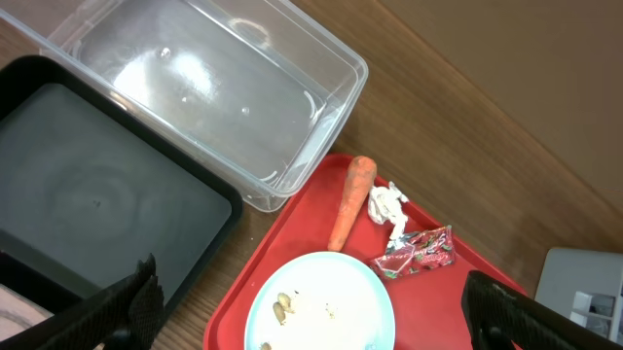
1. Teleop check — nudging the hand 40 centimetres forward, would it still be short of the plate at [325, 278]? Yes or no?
no
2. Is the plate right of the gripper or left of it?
right
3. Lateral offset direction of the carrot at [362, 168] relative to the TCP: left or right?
right
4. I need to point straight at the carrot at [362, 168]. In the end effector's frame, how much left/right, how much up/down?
right by 6.2 centimetres and down by 9.2 centimetres
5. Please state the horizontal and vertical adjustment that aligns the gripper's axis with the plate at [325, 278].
right by 1.6 centimetres and down by 21.0 centimetres
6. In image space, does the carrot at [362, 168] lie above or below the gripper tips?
above
